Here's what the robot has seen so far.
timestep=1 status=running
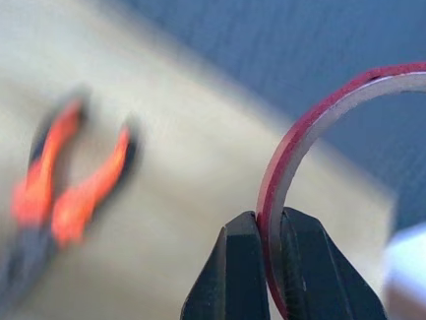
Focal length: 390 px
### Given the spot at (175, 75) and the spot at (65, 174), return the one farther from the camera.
the spot at (175, 75)

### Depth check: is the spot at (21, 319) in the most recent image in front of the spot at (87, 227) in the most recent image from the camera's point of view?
yes

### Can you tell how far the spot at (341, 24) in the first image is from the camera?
27.6 centimeters

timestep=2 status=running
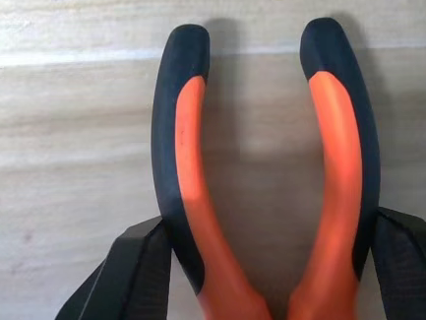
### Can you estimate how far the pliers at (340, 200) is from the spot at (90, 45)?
8.6 centimeters

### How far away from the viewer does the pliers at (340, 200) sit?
9.3 centimeters

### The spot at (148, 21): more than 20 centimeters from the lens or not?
no

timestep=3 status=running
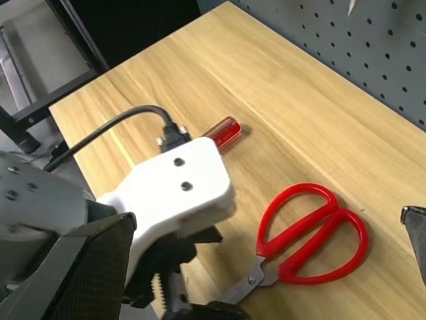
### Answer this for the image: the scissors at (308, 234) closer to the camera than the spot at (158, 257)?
no

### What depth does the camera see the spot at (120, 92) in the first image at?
31.4 centimeters

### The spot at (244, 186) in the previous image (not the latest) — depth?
10.9 centimeters

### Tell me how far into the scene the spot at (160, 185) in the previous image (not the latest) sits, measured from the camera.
9.8 centimeters

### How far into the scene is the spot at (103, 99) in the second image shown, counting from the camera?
11.9 centimeters

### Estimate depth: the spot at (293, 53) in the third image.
47.0 centimeters

